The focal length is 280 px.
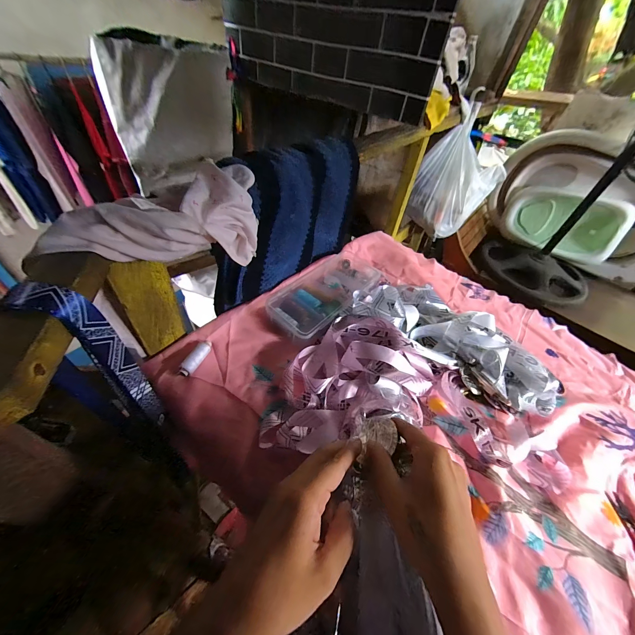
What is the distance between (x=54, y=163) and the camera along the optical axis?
1527 millimetres

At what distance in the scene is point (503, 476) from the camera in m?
0.382

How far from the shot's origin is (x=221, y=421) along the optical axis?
1.262 ft

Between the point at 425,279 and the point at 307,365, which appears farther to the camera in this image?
the point at 425,279

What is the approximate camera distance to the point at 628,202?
45.25 inches

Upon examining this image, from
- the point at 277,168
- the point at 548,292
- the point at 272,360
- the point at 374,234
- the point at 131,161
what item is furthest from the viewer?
the point at 548,292

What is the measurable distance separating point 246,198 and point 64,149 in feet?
6.211

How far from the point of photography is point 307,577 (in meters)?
0.173

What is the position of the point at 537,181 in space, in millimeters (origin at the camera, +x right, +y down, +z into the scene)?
(1067, -659, 1343)

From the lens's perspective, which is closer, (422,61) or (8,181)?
(422,61)

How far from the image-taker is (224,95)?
981 mm

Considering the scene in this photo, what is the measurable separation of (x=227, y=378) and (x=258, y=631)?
291 mm

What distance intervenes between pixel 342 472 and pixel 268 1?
3.857ft

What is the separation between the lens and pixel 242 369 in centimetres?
43.7

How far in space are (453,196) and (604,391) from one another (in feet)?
2.803

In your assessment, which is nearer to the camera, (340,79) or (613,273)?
(340,79)

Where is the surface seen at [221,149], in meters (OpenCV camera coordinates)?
(-0.385, -0.674, 1.110)

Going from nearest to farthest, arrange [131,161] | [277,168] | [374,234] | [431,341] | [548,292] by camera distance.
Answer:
[277,168]
[431,341]
[374,234]
[131,161]
[548,292]

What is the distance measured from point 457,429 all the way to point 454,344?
146 mm

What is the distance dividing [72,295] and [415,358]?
0.427 m

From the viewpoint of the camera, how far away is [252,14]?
2.730 feet

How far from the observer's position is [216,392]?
15.86 inches

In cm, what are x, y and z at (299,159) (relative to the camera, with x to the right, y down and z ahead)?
(-2.8, -25.0, 43.7)
